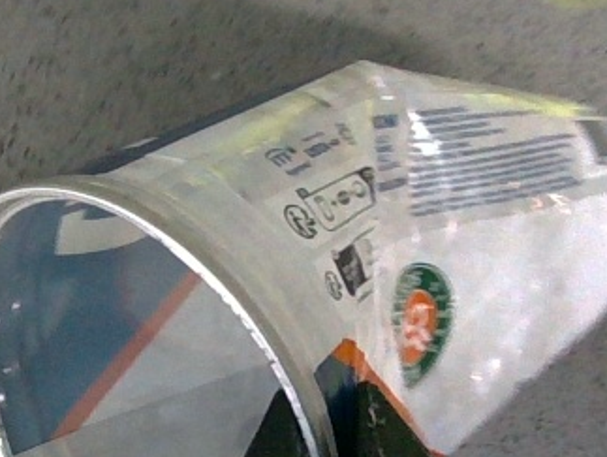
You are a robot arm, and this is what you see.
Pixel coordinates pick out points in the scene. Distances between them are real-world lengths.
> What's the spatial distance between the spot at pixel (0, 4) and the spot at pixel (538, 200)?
0.148 metres.
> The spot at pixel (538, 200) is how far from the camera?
0.193 metres.
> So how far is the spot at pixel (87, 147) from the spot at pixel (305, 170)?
0.099 metres.
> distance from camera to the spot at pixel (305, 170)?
0.124 metres.
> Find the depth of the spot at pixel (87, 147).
0.202 metres.
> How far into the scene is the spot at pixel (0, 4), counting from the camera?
0.194 metres.
